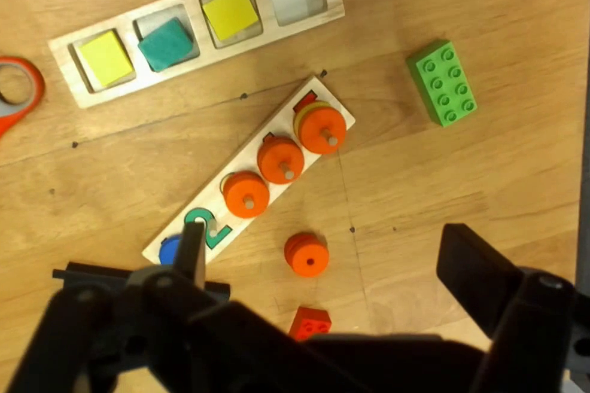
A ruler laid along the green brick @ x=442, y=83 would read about 7 cm.
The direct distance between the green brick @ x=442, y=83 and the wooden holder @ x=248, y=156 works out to 17 cm.
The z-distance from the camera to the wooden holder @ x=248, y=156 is 37 cm.
